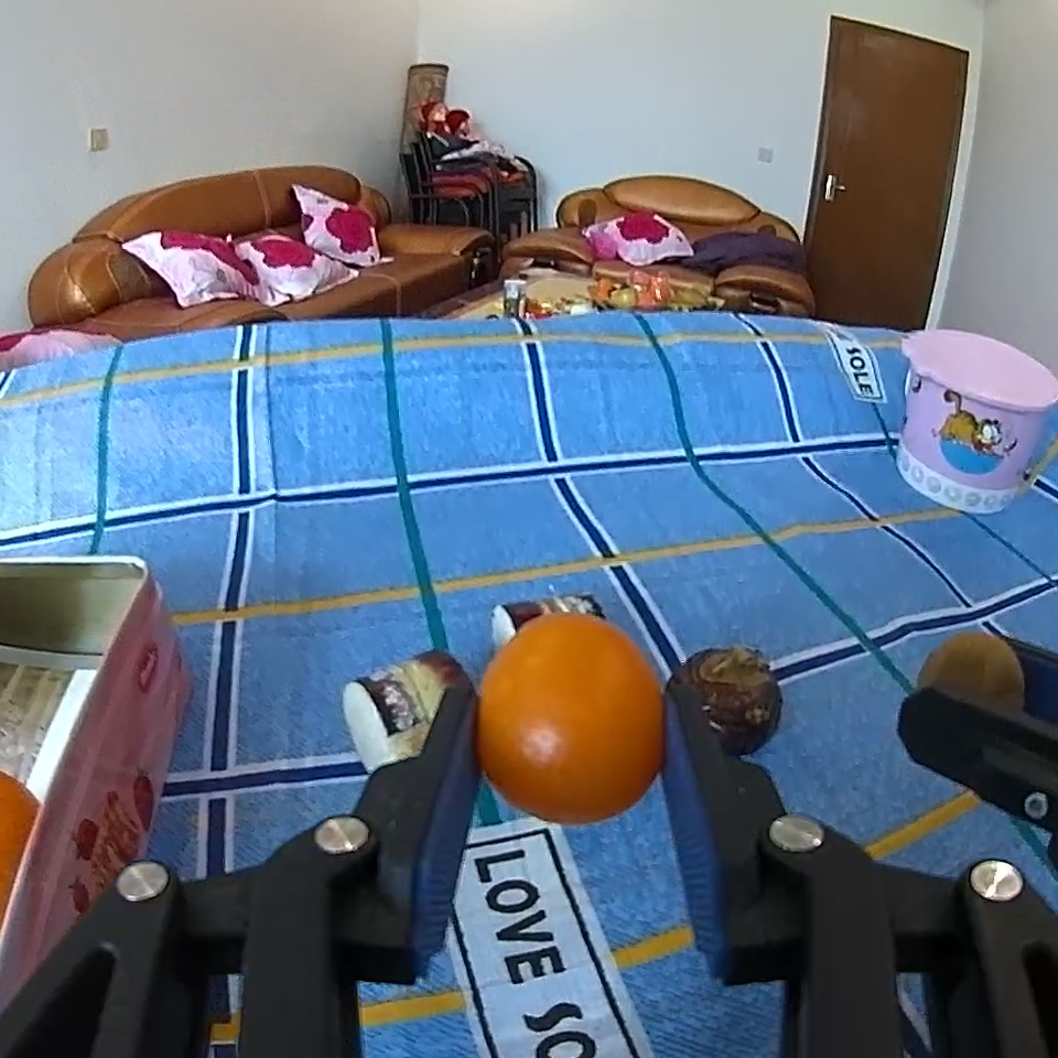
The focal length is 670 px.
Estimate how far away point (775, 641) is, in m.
0.246
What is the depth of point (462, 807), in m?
0.097
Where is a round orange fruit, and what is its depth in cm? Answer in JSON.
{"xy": [573, 695], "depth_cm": 10.8}
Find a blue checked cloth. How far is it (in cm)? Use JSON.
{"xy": [334, 496], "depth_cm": 30.8}
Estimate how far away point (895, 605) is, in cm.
26.8
